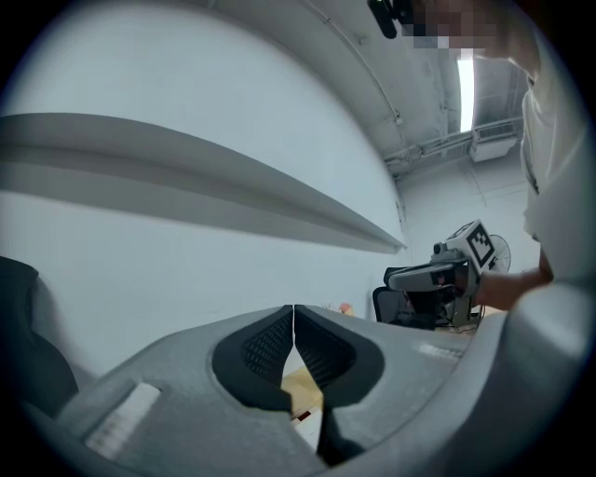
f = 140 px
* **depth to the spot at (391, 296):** 0.91 m
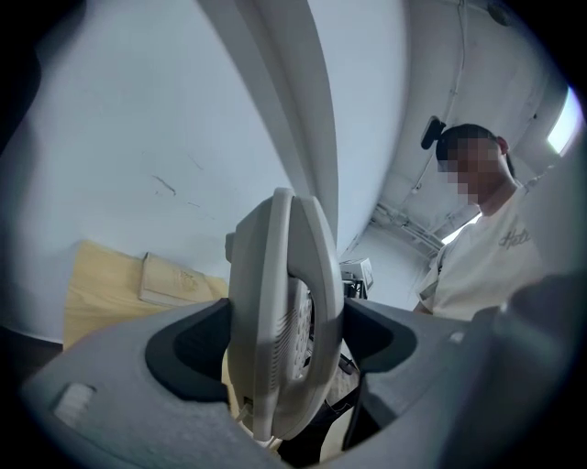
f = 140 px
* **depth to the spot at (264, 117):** 0.38 m
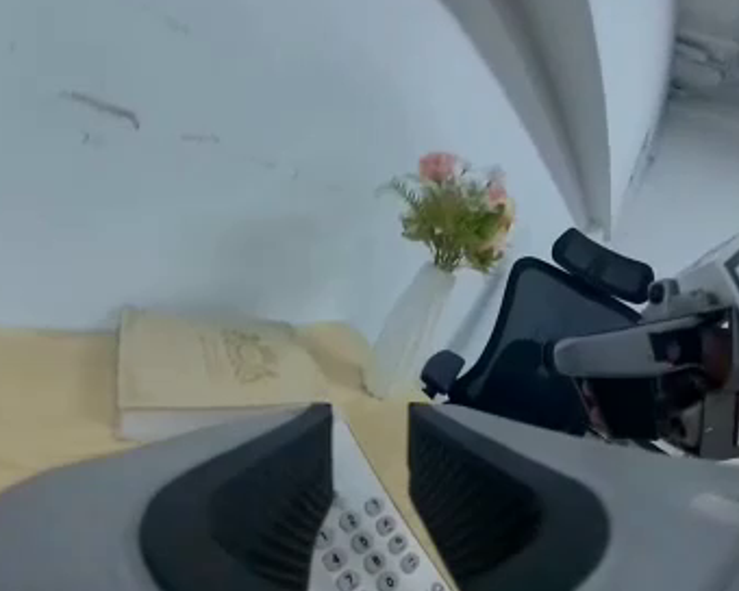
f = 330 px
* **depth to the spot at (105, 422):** 0.26 m
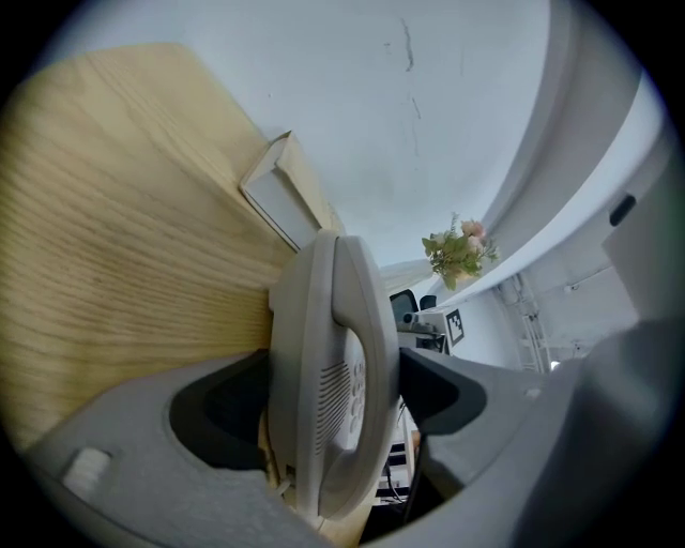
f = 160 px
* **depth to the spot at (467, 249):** 0.29 m
